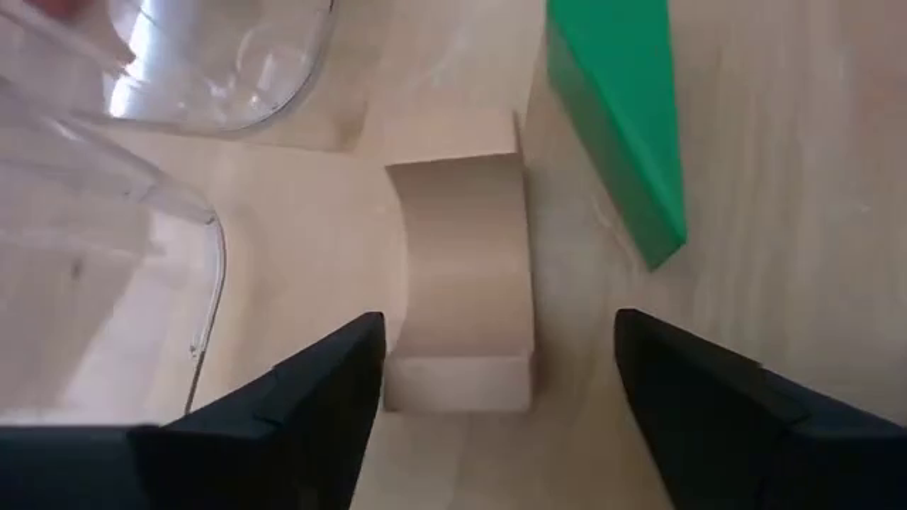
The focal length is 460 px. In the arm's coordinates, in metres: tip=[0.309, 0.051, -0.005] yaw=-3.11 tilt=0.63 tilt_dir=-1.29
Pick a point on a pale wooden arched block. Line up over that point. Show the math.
Pale wooden arched block: pixel (461, 269)
Going straight down, the gripper lands at: (499, 339)
Gap right in the picture ≈ -0.007 m
Gap up in the picture ≈ 0.016 m
Picture right, in the arm's axes = (cos(yaw), sin(yaw)) = (cos(-3.11), sin(-3.11)) = (-1.000, -0.032)
Picture up, in the arm's axes = (-sin(yaw), cos(yaw)) = (0.032, -1.000)
Move = gap right × picture right + gap up × picture up = -0.007 × (-1.000, -0.032) + 0.016 × (0.032, -1.000) = (0.008, -0.016) m
Goal = tip + move = (0.309, 0.051) + (0.008, -0.016) = (0.317, 0.035) m
Length of the move = √(0.008² + (-0.016)²) = 0.018 m
Lined up before the move (within 0.02 m)? 0.018 < 0.02, so yes
